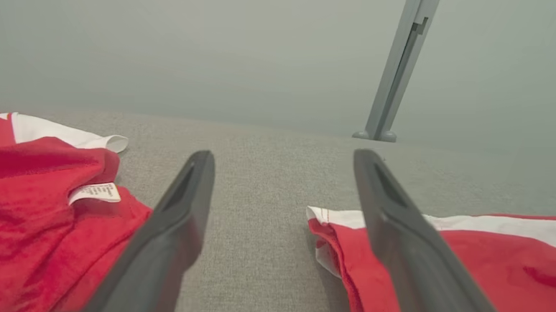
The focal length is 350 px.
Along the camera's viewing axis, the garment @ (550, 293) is 9.9 inches out.
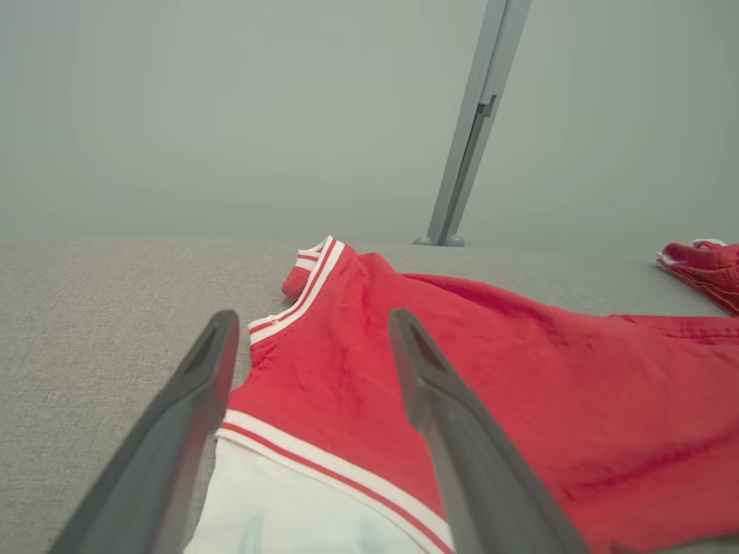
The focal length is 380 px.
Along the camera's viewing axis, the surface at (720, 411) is 9.6 inches out.
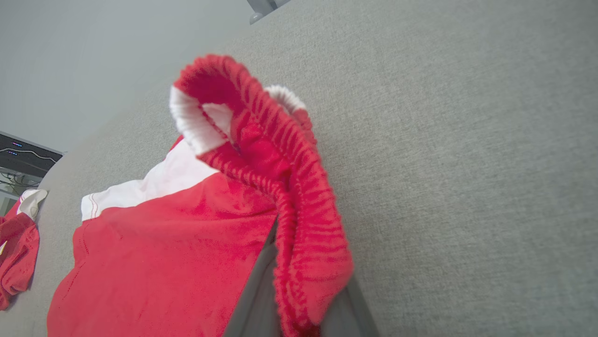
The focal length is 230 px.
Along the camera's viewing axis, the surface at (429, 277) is 4.2 inches out.
